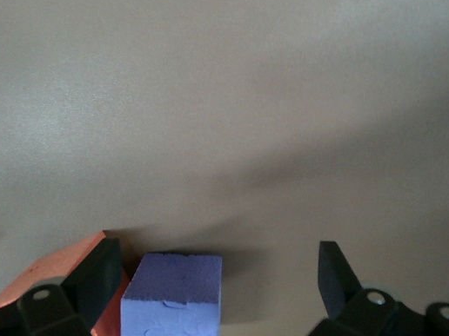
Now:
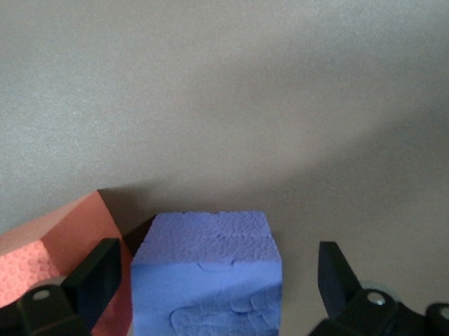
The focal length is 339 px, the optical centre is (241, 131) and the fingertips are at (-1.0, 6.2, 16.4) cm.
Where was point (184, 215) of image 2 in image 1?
[163, 256]
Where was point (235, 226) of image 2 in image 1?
[197, 269]
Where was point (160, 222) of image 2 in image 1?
[145, 262]
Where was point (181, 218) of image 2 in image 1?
[161, 259]
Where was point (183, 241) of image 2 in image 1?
[158, 281]
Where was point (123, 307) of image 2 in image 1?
[114, 332]
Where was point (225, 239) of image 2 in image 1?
[187, 281]
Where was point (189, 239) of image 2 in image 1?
[162, 279]
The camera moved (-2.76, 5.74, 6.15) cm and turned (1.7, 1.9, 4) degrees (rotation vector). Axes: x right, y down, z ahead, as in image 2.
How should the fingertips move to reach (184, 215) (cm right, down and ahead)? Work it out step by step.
Same point in image 1: (163, 256)
Lens distortion: small
Without the rotation = (163, 256) rotated by (-1.7, -1.9, -4) degrees = (160, 274)
Shift in y = 274 − 215 = 59 px
Pixels from centre = 274 − 131 = 143 px
Depth = (focal length × move down − pixels from centre × move ahead) / shift = (339 × 5.74 − 143 × 6.15) / 59 = (1945.86 − 879.45) / 59 = 1066.41 / 59 = 18.1 cm
Right of the camera = (x − centre x) × depth / focal length = (184 − 241) × 18.1 / 339 = -3.0 cm
Down from the camera = (y − centre y) × depth / focal length = (215 − 131) × 18.1 / 339 = 4.5 cm
Offset = (right, down, depth) − fingertips = (-3.0, 4.5, 18.1) − (-1.0, 6.2, 16.4) = (-2.0, -1.7, 1.7) cm
Is that point where the fingertips would close? no
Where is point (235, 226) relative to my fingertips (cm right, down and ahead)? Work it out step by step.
Same point in image 1: (197, 269)
Lens distortion: small
Without the rotation = (197, 269) rotated by (-1.7, -1.9, -4) degrees = (195, 285)
Shift in y = 285 − 226 = 59 px
Pixels from centre = 285 − 131 = 154 px
Depth = (focal length × move down − pixels from centre × move ahead) / shift = (339 × 5.74 − 154 × 6.15) / 59 = (1945.86 − 947.1) / 59 = 998.76 / 59 = 16.9 cm
Right of the camera = (x − centre x) × depth / focal length = (235 − 241) × 16.9 / 339 = -0.3 cm
Down from the camera = (y − centre y) × depth / focal length = (226 − 131) × 16.9 / 339 = 4.7 cm
Offset = (right, down, depth) − fingertips = (-0.3, 4.7, 16.9) − (-1.0, 6.2, 16.4) = (0.7, -1.5, 0.5) cm
Is that point where the fingertips would close? maybe
